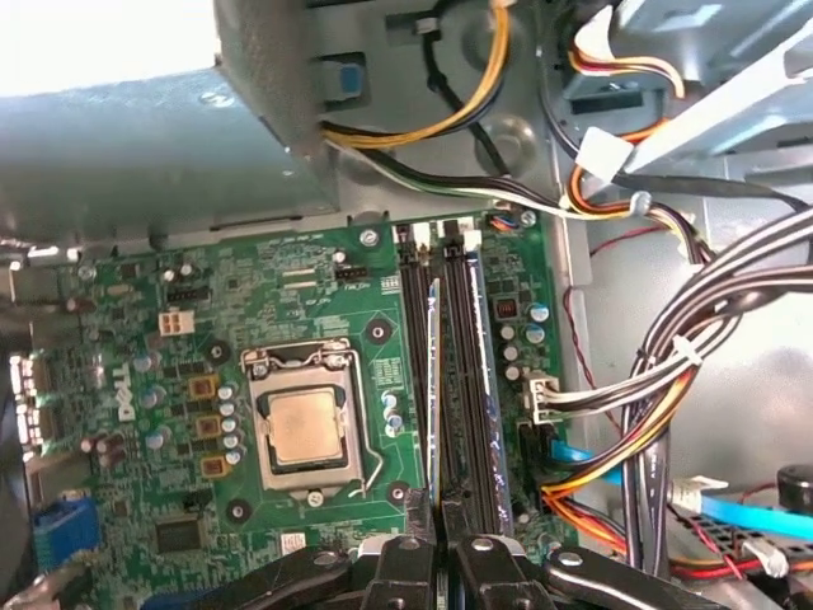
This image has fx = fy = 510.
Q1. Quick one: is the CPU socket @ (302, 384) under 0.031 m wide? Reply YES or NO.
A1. NO

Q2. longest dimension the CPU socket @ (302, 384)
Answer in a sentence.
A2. Lengthwise, the CPU socket @ (302, 384) comes in at around 0.071 m.

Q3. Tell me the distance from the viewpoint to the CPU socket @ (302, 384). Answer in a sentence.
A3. The camera is separated from the CPU socket @ (302, 384) by 0.228 m.

